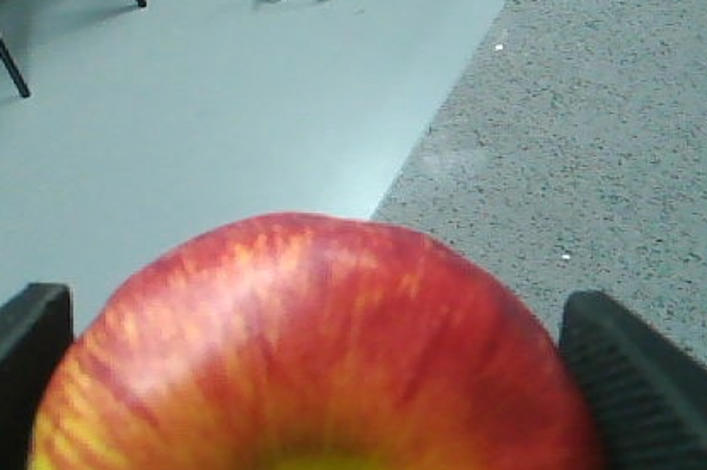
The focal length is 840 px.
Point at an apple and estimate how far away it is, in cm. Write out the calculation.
Location: (307, 394)
Edges: (45, 393), (580, 393)
Apparent span = 580 - 45 = 535 px
Actual span ≈ 6.2 cm
Depth = focal length * actual span / apparent span = 840 * 6.2 / 535 = 9.7 cm
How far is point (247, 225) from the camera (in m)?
0.110
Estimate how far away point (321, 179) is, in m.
1.675
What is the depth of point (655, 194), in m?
0.602
